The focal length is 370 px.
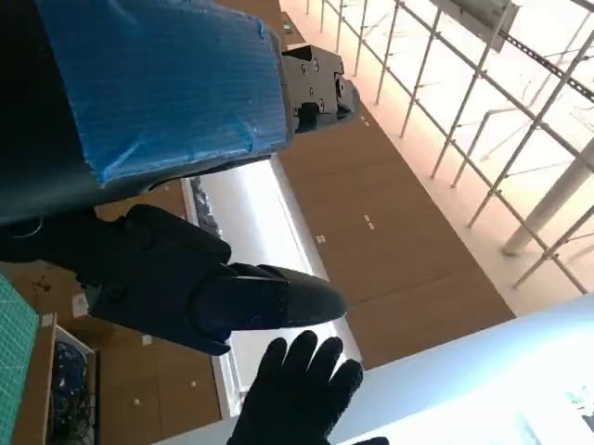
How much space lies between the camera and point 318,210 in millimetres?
2249

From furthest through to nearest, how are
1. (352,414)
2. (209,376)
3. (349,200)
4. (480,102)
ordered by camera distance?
(480,102) → (349,200) → (209,376) → (352,414)

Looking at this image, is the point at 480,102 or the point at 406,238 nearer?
the point at 406,238

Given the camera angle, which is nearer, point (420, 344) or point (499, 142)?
point (420, 344)

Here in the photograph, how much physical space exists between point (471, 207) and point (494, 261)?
477 mm

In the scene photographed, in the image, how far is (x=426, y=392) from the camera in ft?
3.587

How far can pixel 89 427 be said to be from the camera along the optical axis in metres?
1.441

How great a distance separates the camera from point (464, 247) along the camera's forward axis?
6.778ft

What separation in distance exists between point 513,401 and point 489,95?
2.745m

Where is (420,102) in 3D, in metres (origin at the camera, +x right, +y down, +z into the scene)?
(1.156, -1.132, 3.346)

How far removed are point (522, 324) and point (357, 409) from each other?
2.031 feet

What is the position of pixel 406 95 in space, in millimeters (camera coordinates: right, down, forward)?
(1076, -1258, 3506)

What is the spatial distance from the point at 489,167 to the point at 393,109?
1039mm

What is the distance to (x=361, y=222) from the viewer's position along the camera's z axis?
2189 mm

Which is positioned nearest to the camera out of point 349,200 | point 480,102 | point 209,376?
point 209,376

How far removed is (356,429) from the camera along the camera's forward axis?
105.1 cm

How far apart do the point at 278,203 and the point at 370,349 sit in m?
1.130

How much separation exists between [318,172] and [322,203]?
0.855 ft

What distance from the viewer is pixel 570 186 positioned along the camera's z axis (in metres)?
2.241

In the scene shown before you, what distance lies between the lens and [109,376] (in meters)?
1.617

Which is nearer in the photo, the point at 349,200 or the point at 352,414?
the point at 352,414

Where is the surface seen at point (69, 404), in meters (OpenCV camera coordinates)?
(-0.856, 0.681, 1.361)

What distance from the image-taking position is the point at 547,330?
1173 mm
